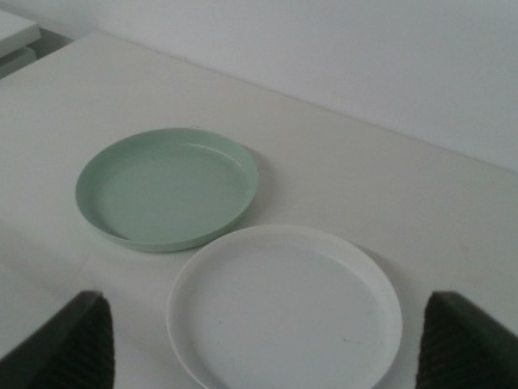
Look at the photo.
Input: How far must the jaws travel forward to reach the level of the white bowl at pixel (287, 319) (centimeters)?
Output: 34.4
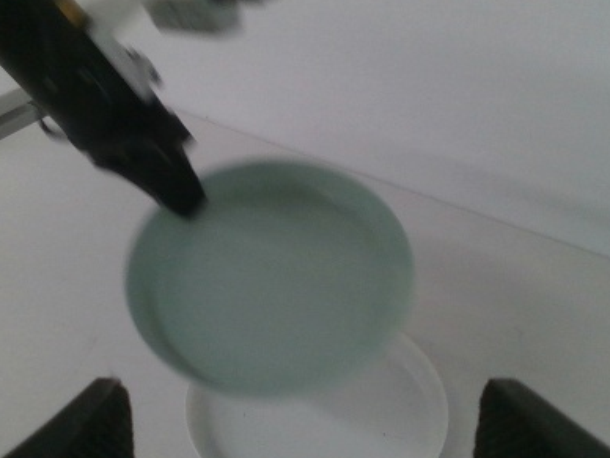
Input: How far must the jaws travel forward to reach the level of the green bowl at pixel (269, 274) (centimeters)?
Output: 32.9
